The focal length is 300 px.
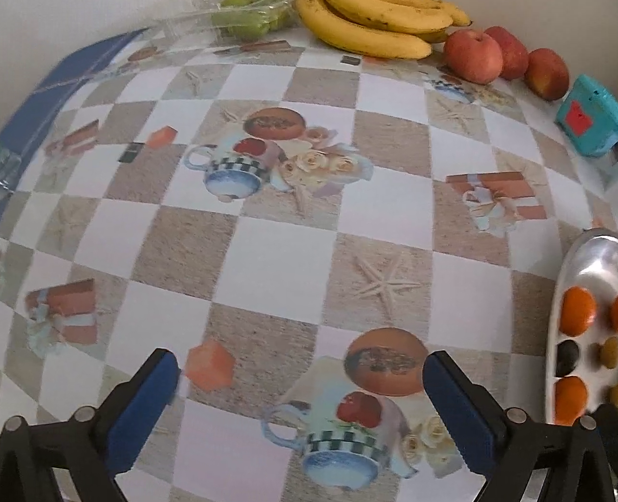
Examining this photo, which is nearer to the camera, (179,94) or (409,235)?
(409,235)

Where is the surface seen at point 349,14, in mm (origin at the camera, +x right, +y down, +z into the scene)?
(48, -266, 252)

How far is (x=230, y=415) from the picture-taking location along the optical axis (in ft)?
0.47

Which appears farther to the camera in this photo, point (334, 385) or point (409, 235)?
point (409, 235)

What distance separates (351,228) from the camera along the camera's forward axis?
0.633 ft

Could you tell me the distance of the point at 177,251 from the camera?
0.19 meters

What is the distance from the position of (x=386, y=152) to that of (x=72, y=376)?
0.960 feet

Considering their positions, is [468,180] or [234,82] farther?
[234,82]

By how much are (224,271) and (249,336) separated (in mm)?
45

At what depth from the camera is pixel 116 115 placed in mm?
249

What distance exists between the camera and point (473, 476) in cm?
12.4

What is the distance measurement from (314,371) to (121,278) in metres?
0.14

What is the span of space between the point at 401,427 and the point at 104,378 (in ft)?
0.62

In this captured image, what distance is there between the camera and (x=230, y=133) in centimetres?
22.9

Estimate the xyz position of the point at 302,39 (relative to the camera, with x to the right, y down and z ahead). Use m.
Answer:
(-0.005, -0.266, 0.303)

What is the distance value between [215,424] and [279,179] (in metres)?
0.17

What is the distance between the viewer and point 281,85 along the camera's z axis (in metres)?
0.25

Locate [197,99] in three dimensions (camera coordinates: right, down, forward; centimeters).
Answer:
(-10.8, -15.1, 25.0)

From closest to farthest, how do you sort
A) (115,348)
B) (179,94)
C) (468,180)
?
(115,348), (468,180), (179,94)

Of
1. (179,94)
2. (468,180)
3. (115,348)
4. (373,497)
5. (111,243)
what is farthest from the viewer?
(179,94)

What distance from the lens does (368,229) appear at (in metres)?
0.19

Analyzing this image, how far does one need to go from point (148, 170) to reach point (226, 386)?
181mm

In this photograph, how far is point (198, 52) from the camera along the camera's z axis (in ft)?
0.97
